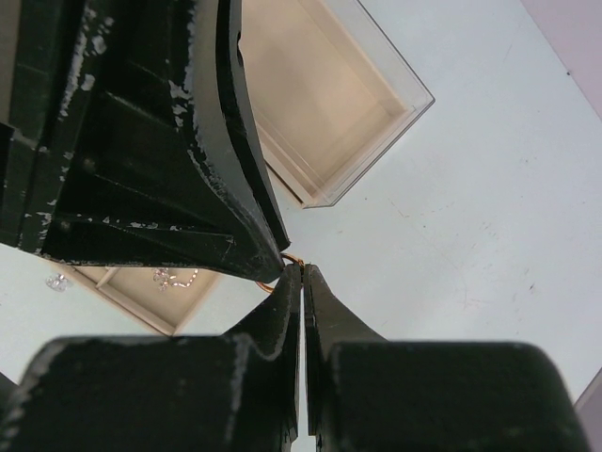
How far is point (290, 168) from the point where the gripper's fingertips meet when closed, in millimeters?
201

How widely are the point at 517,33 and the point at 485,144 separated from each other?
150 mm

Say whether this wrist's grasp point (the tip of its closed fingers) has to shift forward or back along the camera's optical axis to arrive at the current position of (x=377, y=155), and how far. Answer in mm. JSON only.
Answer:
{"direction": "forward", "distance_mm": 162}

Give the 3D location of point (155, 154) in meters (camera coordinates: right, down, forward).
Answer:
(-0.038, -0.019, 0.093)

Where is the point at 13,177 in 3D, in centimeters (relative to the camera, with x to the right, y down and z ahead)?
(-6.4, -1.1, 7.9)

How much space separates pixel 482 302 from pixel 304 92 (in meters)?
0.333

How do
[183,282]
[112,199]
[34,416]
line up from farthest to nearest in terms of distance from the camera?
[183,282] → [112,199] → [34,416]

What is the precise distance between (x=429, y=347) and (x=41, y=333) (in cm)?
41.1

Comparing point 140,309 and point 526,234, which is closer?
point 140,309

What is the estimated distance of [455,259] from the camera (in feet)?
1.470

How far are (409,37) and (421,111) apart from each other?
0.161 meters

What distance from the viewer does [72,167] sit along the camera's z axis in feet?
0.291

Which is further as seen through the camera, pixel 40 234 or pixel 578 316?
pixel 578 316

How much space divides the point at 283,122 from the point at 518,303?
1.239ft

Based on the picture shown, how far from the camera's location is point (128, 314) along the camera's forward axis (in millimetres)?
335

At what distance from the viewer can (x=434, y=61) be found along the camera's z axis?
1.425 ft

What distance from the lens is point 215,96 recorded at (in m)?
0.086

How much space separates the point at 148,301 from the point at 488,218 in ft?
1.328

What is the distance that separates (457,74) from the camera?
44.2 cm

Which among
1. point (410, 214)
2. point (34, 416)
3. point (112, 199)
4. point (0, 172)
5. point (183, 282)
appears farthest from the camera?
point (410, 214)

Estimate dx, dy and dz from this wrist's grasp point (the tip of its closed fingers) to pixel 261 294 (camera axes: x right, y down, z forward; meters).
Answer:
(-0.046, 0.053, 0.242)

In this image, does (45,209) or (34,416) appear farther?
(45,209)

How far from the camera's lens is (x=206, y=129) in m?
0.082

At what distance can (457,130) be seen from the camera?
44.4 cm

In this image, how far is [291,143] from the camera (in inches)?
13.86

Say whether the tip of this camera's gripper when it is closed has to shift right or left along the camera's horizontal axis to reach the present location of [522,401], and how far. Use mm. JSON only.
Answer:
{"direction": "right", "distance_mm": 20}

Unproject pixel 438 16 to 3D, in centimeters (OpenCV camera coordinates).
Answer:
(15.9, -25.3, 43.4)
